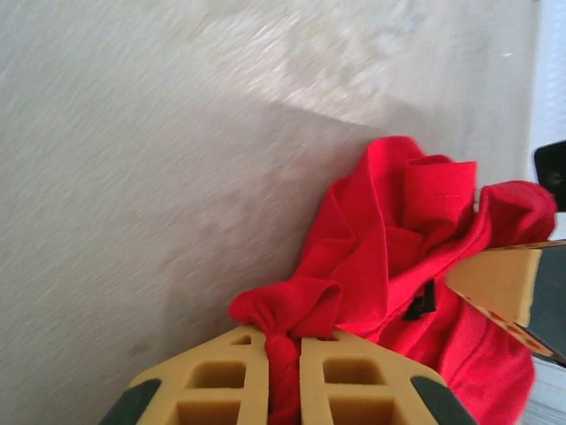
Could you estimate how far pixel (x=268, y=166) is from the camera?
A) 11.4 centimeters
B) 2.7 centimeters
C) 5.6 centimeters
A
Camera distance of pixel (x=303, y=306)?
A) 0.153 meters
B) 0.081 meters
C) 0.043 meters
B
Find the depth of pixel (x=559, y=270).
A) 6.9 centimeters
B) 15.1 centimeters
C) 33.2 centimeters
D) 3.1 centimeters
B
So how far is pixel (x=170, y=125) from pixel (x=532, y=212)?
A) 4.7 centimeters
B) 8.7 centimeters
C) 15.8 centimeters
C
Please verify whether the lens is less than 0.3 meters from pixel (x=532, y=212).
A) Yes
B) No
A
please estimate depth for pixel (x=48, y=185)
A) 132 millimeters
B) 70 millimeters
B
